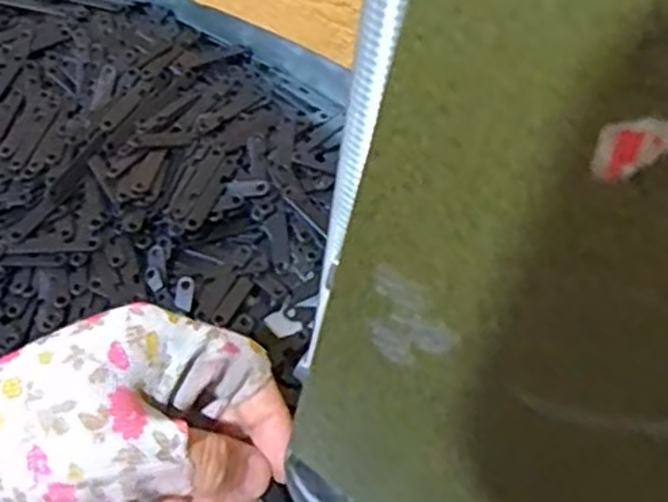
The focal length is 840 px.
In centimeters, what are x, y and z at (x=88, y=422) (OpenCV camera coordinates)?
(-7.8, 5.3, 25.9)

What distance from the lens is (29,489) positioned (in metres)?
0.256

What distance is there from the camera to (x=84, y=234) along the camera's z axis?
0.411 meters

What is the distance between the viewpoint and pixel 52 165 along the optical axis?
427 mm

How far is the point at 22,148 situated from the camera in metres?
0.430

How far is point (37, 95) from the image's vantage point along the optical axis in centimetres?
45.2

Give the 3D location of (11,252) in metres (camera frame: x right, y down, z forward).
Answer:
(-0.161, 0.000, 0.400)

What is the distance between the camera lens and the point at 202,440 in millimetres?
280

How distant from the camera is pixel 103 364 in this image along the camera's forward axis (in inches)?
10.69

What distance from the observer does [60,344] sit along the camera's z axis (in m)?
0.276

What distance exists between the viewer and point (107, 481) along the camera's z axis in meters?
0.258
